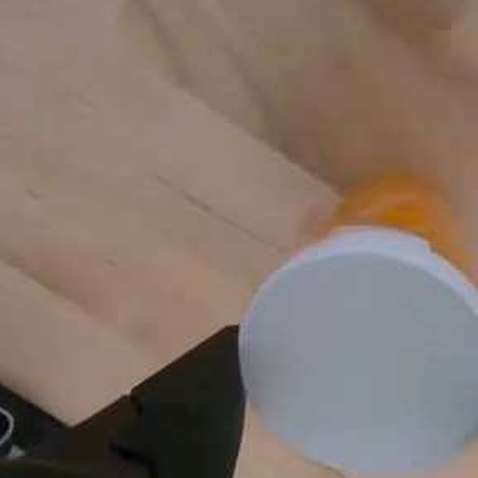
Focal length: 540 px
The width across the white cap works out to 4.1 cm.
The distance between the lens and the white cap is 8.4 cm.
